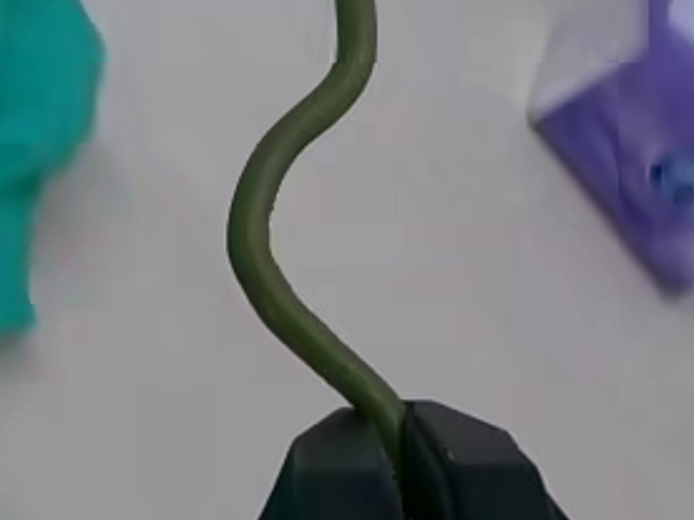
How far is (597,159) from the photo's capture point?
0.453 meters

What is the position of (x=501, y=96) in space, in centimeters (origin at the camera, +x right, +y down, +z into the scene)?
(6.8, -7.1, 44.9)

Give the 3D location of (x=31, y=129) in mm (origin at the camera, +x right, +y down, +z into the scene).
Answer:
(-65, -27, 202)

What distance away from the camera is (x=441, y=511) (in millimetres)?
76

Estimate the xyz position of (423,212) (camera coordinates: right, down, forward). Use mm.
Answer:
(26, -16, 350)

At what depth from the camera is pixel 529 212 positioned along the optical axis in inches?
16.62

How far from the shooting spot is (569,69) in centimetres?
44.3

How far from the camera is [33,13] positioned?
217 millimetres

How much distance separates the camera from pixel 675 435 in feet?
1.447

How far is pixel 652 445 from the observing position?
0.420 metres

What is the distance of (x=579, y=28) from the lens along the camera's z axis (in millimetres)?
476

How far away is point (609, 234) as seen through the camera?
1.564 ft
